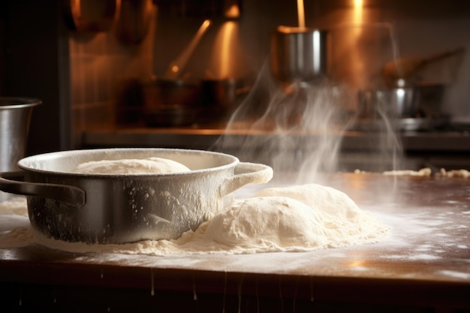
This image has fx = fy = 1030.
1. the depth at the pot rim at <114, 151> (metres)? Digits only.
1.53
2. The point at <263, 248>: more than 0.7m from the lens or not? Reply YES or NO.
YES
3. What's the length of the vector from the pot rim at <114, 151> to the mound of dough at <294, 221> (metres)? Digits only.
0.32
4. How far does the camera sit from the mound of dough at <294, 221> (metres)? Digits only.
1.36
